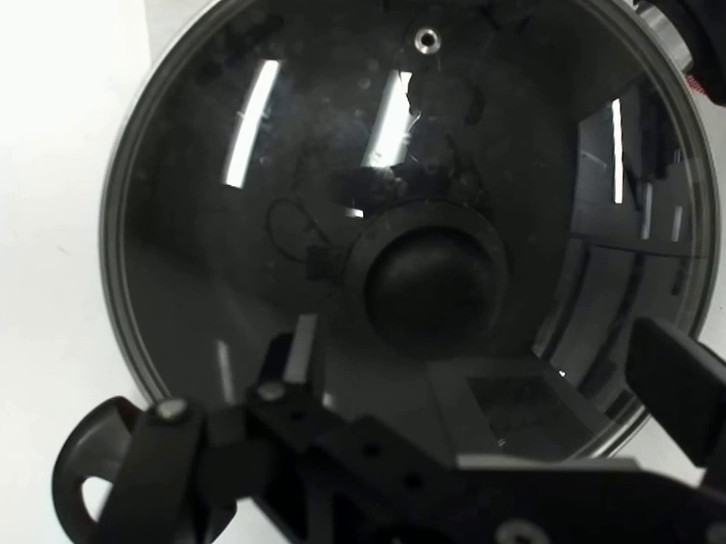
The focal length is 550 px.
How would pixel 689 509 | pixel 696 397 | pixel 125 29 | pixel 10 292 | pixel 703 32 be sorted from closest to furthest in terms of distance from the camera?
pixel 689 509 → pixel 696 397 → pixel 703 32 → pixel 125 29 → pixel 10 292

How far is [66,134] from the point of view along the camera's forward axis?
31.0cm

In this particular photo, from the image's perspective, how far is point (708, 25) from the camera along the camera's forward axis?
0.678 feet

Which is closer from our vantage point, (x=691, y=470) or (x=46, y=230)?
(x=46, y=230)

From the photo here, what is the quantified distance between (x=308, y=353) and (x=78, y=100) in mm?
252

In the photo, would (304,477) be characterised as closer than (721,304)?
Yes

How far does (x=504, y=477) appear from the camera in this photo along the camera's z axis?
0.094m

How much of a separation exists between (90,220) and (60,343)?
0.260 feet

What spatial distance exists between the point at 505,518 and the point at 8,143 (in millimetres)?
335

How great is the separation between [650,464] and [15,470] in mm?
420

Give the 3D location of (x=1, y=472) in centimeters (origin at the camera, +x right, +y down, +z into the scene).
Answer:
(-22.9, 12.8, 35.6)

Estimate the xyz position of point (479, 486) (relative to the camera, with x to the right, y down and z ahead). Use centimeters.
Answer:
(1.8, 3.3, 8.5)

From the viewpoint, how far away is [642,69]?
21.5 centimetres

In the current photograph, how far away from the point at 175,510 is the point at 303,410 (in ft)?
0.103

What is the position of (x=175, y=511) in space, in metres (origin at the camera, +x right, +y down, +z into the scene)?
(-0.028, 0.036, 0.084)

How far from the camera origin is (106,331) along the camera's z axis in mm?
336

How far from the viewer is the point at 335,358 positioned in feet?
0.862

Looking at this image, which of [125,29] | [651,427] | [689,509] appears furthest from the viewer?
[651,427]

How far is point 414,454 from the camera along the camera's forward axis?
9.1 cm

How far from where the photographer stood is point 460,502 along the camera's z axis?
0.080 meters

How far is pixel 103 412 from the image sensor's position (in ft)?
0.815

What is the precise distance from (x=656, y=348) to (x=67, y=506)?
0.801 ft

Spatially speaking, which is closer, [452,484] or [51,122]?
[452,484]
